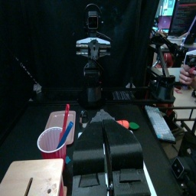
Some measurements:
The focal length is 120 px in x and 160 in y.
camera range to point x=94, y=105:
73 cm
